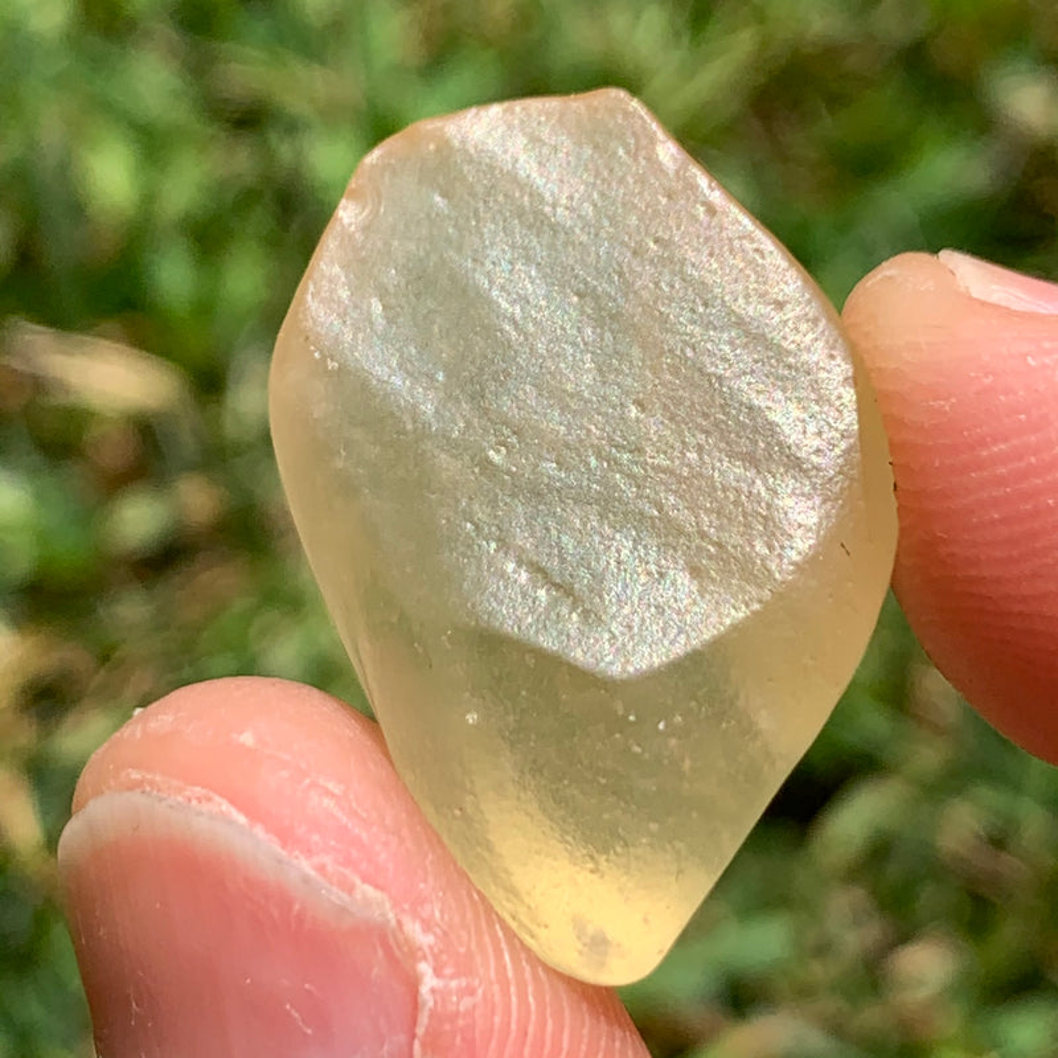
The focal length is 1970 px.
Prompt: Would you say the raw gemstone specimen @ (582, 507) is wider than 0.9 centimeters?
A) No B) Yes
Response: B) Yes

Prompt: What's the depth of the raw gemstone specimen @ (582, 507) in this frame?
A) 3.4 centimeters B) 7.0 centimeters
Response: B) 7.0 centimeters

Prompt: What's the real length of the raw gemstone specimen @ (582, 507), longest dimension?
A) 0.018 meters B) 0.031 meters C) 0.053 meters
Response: B) 0.031 meters

